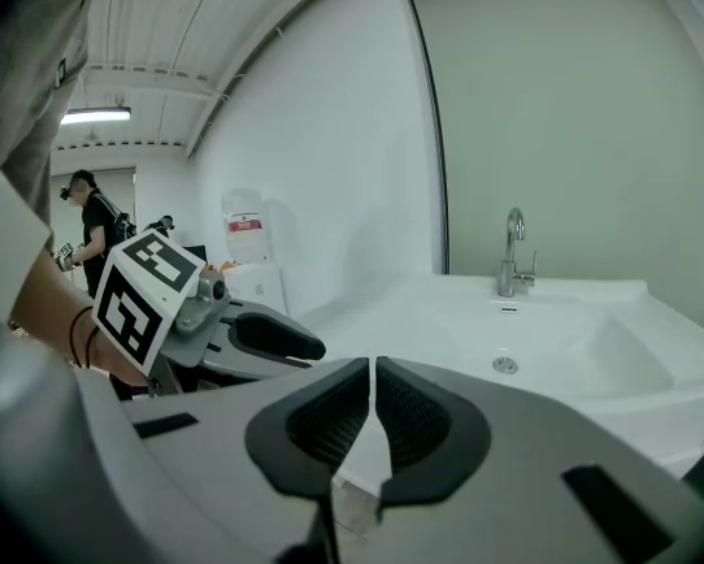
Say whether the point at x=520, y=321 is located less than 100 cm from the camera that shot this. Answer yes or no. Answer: Yes
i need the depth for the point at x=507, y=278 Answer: About 47.6 cm
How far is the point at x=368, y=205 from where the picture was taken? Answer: About 77.8 cm
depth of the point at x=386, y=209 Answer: About 73.2 cm
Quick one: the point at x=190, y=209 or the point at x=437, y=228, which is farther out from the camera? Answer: The point at x=190, y=209
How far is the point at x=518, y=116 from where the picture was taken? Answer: About 43.1 cm
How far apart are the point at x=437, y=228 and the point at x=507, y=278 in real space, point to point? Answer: About 32.1 cm
